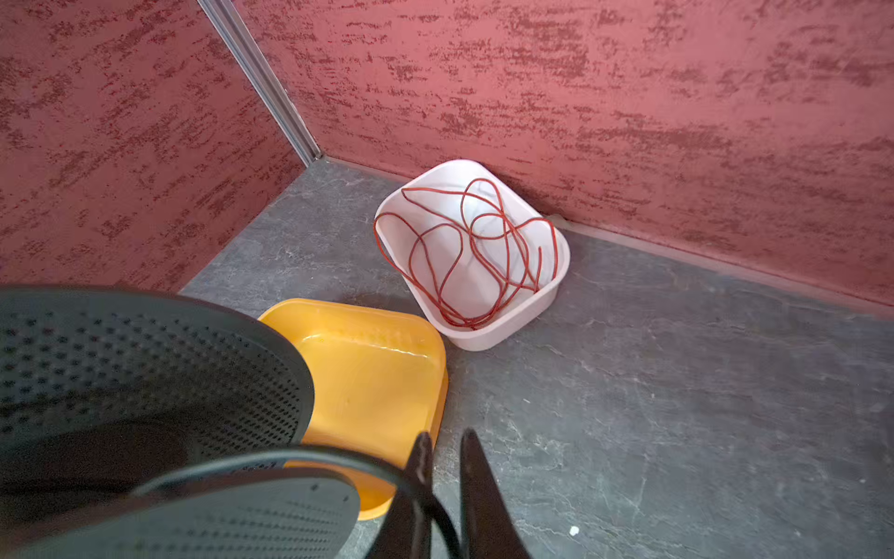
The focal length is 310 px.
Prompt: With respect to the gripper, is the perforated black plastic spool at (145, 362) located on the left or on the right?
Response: left

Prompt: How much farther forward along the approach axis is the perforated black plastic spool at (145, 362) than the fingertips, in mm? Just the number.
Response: 23

